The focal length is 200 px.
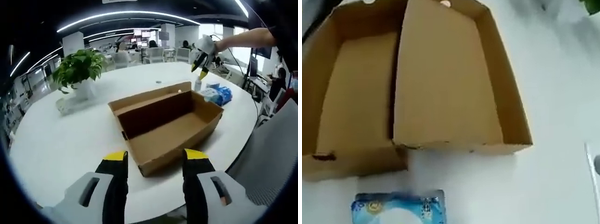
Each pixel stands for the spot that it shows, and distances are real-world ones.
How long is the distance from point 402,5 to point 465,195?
0.341 metres

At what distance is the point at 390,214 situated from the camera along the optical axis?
158 mm

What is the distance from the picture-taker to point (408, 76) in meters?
0.205

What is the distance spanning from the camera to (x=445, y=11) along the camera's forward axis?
1.065ft

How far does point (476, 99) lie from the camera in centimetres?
26.8

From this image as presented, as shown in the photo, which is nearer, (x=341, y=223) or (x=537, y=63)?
(x=341, y=223)

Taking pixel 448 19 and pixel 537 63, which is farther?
pixel 537 63

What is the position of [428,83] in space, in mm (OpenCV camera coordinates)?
(-25, -32, 219)

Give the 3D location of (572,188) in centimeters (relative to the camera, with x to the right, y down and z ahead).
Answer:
(17.9, 11.0, 23.3)

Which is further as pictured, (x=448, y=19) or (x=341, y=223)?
(x=448, y=19)

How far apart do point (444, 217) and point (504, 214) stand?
3.15 inches

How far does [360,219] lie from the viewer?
0.155 metres

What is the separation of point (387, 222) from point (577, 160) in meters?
0.283

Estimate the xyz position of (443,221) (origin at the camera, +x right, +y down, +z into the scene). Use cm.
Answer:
(-1.2, 11.5, 18.6)

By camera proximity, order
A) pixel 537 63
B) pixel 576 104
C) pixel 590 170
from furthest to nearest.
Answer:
pixel 537 63, pixel 576 104, pixel 590 170

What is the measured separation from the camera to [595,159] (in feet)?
0.852

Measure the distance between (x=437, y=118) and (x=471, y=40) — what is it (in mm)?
188

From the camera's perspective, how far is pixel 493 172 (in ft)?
0.799

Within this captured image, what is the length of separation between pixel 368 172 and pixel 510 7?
494mm

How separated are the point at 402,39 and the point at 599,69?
44.8cm

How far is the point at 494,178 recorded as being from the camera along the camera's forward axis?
23.9cm

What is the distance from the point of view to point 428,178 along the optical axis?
23.7 centimetres

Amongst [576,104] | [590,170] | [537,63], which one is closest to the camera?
[590,170]
